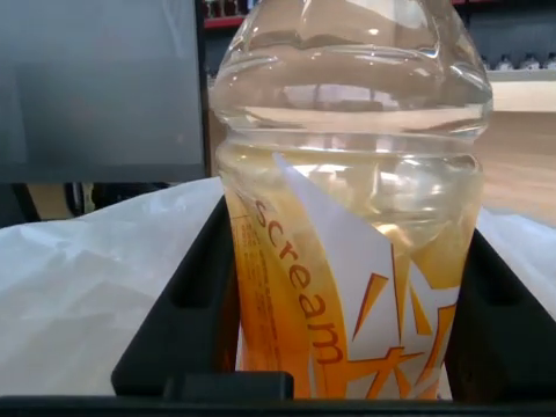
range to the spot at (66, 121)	332 mm
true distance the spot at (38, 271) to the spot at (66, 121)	265 mm
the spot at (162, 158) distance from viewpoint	317 mm
